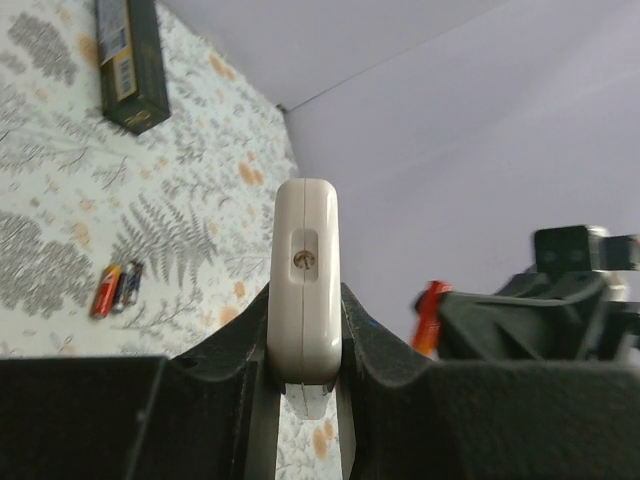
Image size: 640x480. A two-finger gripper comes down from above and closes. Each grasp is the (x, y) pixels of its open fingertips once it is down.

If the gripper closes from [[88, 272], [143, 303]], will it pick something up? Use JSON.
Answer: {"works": true}

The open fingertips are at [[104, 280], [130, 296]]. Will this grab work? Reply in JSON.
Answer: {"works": false, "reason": "too_narrow"}

